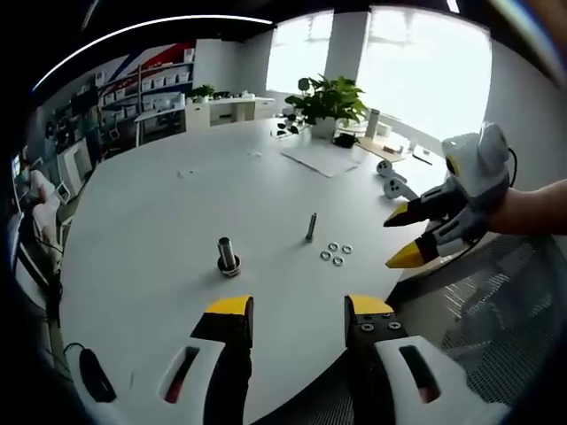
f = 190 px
Who is nearer to the camera, the spot at pixel (250, 87) or the spot at pixel (453, 173)? Use a full sentence. Of the spot at pixel (250, 87) and the spot at pixel (453, 173), the camera is closer to the spot at pixel (453, 173).
Find the distance between the spot at pixel (263, 374) and the camera. Use a full sentence. The spot at pixel (263, 374) appears at a camera distance of 0.16 m.
Tell me how far into the scene the spot at pixel (275, 235) sits, measured from the camera. Use a full sentence. The z-distance from the camera to the spot at pixel (275, 235) is 0.36 m.
Camera-to-spot at pixel (338, 253) range? Use a full sentence. From the lens, the spot at pixel (338, 253) is about 0.34 m away.
